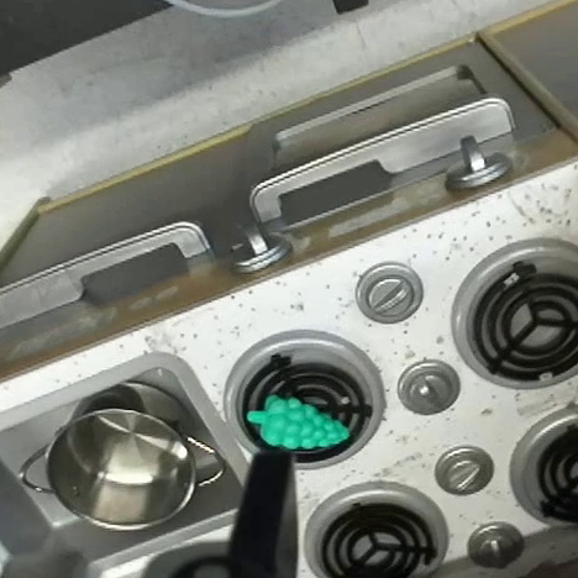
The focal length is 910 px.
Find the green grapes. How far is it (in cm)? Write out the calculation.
Pixel: (297, 421)
Edges: (246, 416), (349, 435)
Span in the image = √((349 - 246)² + (435 - 416)²) = 105 px
Real span ≈ 8.5 cm
Distance from the camera = focal length · real span / span in the image = 910 · 8.5 / 105 = 73.7 cm
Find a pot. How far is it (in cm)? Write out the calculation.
Pixel: (121, 467)
Edges: (58, 432), (186, 505)
Span in the image = √((186 - 58)² + (505 - 432)²) = 147 px
Real span ≈ 12.8 cm
Distance from the camera = focal length · real span / span in the image = 910 · 12.8 / 147 = 79.2 cm
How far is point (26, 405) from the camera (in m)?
0.746
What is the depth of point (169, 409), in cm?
77.0
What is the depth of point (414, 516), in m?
0.815
